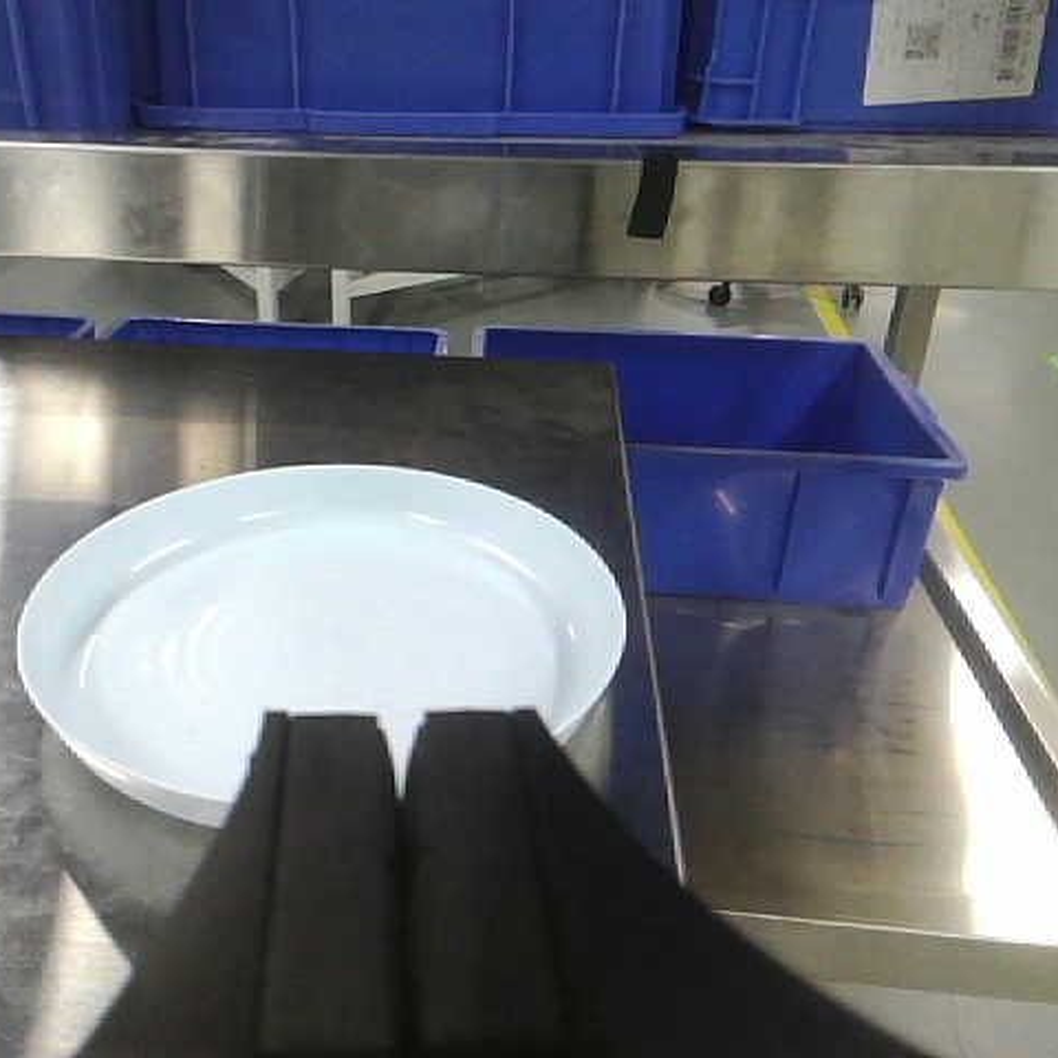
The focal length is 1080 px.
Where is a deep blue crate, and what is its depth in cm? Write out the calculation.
Location: (466, 67)
Endpoints: (159, 68), (675, 68)
Span in the image = 675 - 159 = 516 px
Real span ≈ 33.3 cm
Distance from the camera = focal length × real span / span in the image = 1080 × 33.3 / 516 = 69.7 cm
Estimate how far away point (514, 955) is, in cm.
7.7
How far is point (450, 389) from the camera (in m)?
0.539
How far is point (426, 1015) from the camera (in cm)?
7.3
